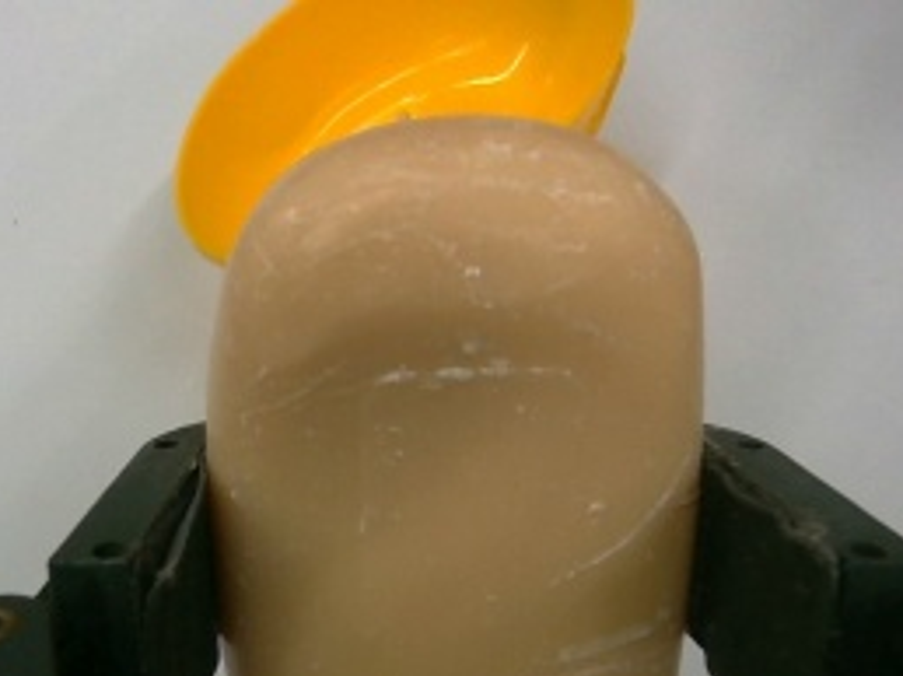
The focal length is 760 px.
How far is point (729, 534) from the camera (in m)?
0.084
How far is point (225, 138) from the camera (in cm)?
19.2
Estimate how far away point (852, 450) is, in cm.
20.0
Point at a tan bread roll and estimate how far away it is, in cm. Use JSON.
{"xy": [456, 376], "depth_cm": 7.5}
